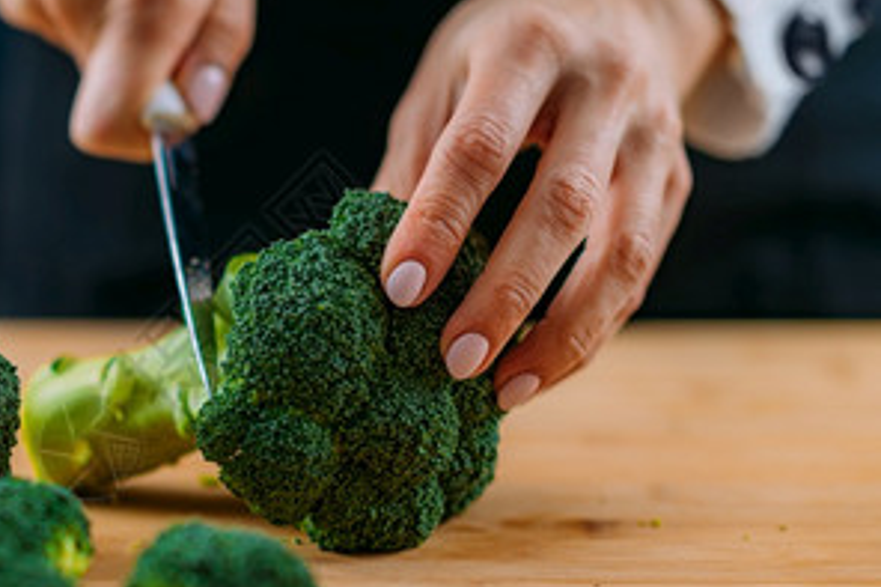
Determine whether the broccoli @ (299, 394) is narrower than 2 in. No
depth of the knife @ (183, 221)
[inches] 36.2 in
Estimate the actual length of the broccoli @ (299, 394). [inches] 6.4 in
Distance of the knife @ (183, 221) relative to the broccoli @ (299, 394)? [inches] 6.1 in
